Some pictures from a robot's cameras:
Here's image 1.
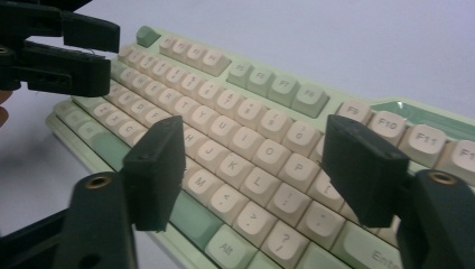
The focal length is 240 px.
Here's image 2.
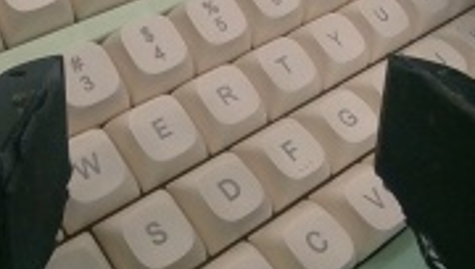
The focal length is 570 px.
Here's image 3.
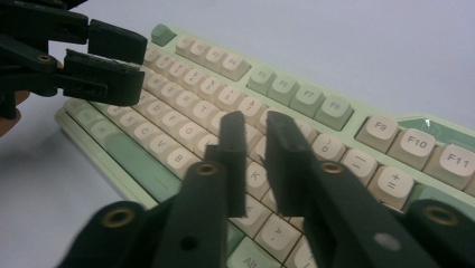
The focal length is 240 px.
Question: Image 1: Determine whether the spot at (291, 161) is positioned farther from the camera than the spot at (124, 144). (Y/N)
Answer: N.

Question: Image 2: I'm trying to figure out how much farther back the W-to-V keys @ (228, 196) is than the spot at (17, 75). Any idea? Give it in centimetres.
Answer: 3.8 cm.

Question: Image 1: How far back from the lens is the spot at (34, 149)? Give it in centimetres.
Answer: 22.6 cm.

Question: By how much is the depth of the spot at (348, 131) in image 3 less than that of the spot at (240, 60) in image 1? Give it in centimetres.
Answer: 3.4 cm.

